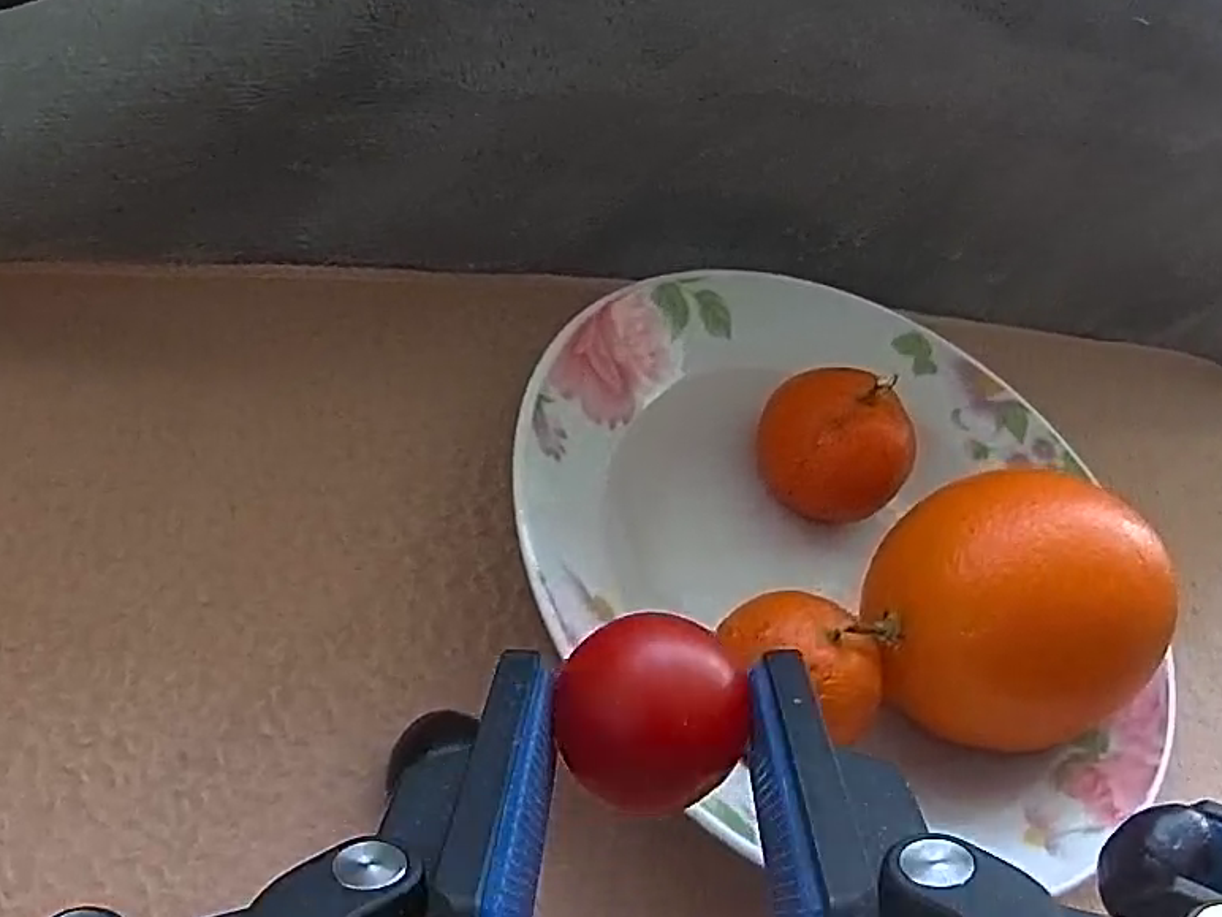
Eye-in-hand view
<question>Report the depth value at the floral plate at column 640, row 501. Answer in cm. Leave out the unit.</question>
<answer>22.3</answer>
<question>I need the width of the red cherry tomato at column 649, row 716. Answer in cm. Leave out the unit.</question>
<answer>2.4</answer>
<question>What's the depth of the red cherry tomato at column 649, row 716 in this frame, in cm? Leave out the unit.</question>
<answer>11.1</answer>
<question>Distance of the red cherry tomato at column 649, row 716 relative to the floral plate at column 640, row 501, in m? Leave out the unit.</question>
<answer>0.114</answer>
